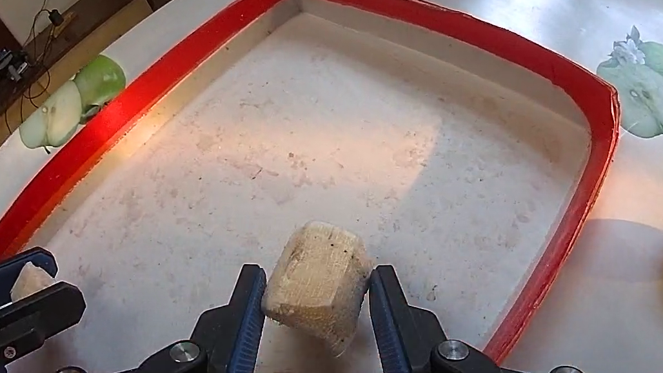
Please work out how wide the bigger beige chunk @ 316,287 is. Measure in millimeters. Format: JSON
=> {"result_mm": 28}
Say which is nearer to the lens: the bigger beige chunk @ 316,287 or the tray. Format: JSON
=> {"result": "bigger beige chunk"}
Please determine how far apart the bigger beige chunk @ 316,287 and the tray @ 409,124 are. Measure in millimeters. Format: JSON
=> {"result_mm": 96}
